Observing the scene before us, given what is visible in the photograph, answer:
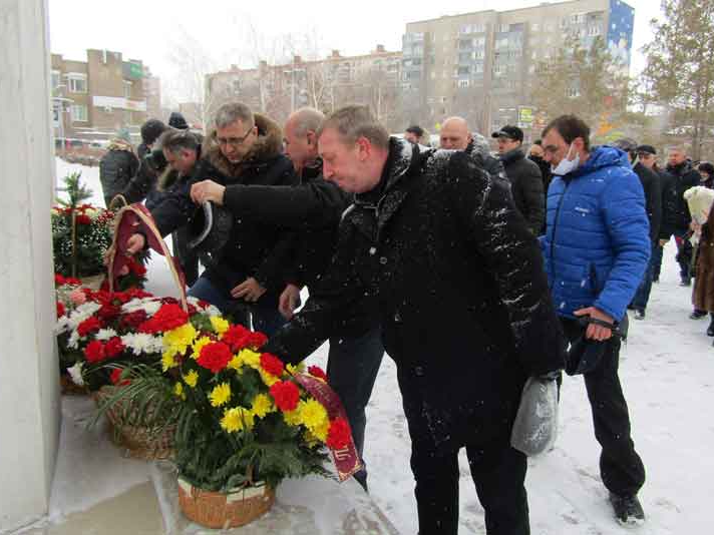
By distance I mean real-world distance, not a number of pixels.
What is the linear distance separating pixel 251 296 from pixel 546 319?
5.87ft

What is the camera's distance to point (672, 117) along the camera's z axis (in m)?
26.0

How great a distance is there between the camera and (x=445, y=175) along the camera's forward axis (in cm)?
191

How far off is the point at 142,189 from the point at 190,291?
4.11 m

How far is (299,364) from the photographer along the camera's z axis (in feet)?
8.43

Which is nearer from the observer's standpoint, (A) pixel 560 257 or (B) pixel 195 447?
(B) pixel 195 447

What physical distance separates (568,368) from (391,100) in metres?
42.1

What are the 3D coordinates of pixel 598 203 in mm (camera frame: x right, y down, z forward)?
(1176, -311, 2879)

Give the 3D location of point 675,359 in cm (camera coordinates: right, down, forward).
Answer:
(297, 85, 549)

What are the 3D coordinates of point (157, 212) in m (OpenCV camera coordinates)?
(-1.07, -0.29, 3.22)

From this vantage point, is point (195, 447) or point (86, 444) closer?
point (195, 447)

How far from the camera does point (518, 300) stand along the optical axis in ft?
6.04

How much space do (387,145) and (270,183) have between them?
4.12 feet

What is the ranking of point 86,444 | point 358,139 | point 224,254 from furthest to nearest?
point 224,254 → point 86,444 → point 358,139

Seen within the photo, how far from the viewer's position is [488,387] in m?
1.98

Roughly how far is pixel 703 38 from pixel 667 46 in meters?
1.39

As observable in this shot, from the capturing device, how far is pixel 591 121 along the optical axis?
3033 cm

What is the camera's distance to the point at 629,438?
9.59 feet

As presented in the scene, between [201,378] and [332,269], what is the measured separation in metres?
0.64

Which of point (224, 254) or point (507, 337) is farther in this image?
point (224, 254)

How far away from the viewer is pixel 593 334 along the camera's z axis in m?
2.74

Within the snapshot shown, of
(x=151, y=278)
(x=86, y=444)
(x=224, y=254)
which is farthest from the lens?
(x=151, y=278)

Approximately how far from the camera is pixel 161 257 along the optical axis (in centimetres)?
862
